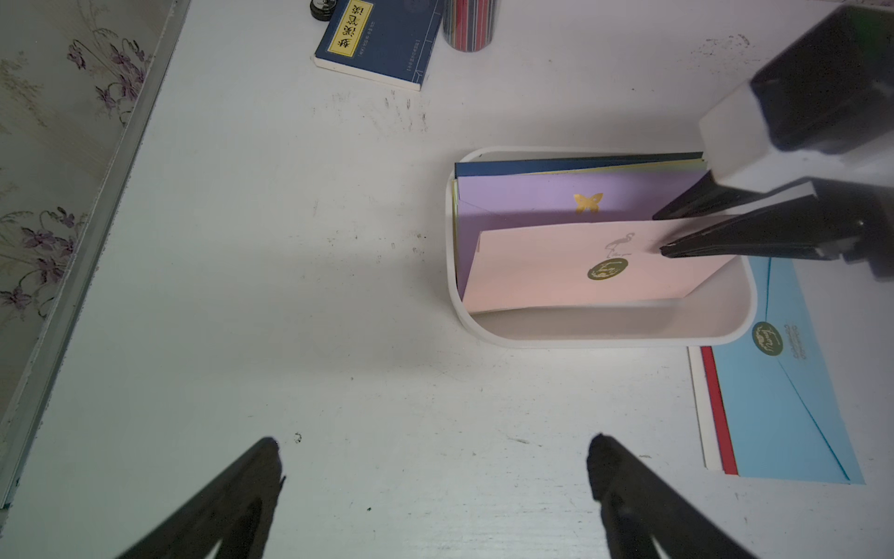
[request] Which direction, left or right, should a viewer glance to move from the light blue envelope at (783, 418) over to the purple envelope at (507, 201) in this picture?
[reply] left
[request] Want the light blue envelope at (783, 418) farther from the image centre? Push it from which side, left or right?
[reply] left
